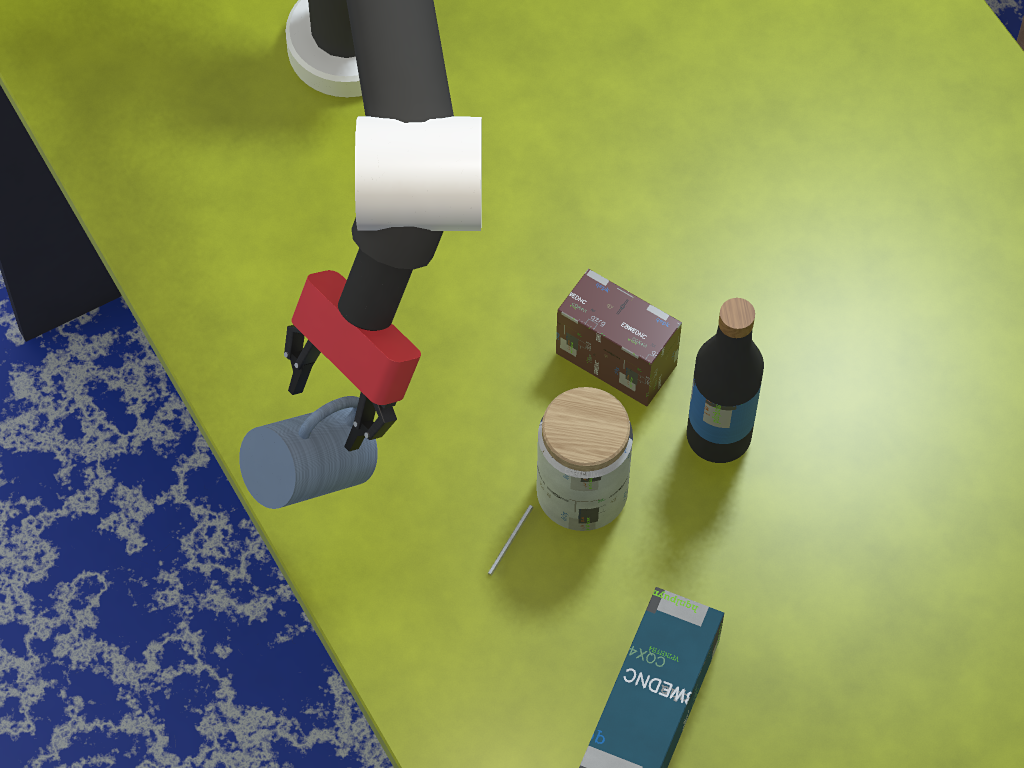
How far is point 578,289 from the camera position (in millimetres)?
2624

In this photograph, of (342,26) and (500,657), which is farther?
(342,26)

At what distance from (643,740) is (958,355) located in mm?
510

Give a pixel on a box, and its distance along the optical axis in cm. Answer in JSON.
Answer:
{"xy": [617, 337], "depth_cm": 260.1}

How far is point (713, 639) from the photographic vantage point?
8.168 feet

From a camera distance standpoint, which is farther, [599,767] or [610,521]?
[610,521]

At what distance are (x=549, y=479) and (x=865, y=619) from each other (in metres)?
0.309

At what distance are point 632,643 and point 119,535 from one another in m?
1.291

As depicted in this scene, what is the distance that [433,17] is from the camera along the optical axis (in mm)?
2352

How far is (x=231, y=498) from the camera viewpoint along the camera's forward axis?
3.655 metres

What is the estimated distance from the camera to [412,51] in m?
2.321

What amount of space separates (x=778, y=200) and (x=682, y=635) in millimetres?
492

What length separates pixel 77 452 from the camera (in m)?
3.684

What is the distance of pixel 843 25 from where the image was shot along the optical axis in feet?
9.381

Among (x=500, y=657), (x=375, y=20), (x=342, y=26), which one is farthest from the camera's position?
(x=342, y=26)

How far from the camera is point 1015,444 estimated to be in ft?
8.692

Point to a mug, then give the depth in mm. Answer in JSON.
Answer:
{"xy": [305, 456], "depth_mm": 2435}

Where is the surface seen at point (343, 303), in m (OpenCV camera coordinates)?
(-0.139, -0.066, 2.381)

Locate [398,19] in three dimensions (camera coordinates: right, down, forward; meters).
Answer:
(-0.091, -0.294, 2.330)
